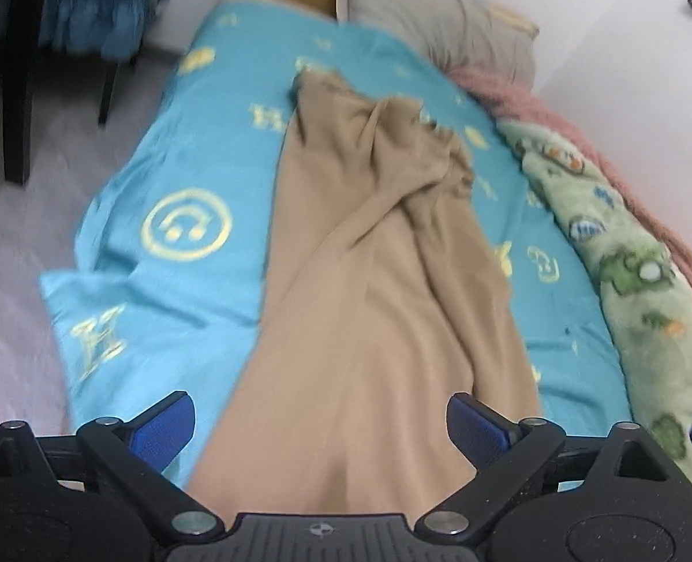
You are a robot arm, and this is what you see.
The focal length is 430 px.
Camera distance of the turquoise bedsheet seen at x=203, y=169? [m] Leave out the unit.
0.382

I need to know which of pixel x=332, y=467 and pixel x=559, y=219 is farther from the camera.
pixel x=559, y=219

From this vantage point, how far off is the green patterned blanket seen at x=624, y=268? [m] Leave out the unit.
0.685

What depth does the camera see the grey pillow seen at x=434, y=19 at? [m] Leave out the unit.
0.969

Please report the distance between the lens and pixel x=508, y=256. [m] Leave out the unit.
0.581

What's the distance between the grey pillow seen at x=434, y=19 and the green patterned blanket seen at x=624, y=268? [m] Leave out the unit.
0.773

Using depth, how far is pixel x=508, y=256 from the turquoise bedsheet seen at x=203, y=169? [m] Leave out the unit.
0.421

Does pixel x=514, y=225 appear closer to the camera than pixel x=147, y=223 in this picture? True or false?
false

